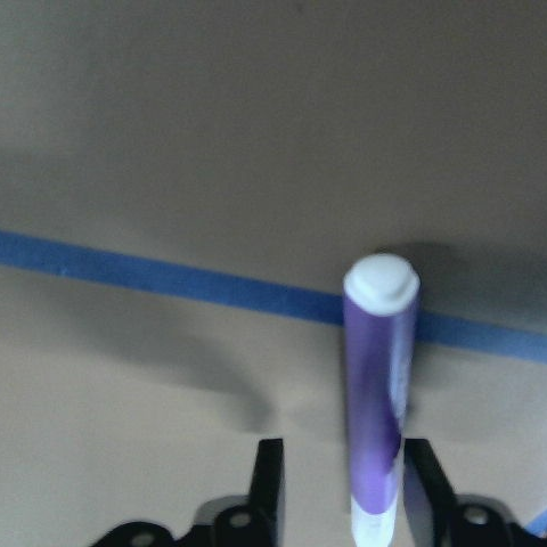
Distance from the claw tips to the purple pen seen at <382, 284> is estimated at 73 mm.
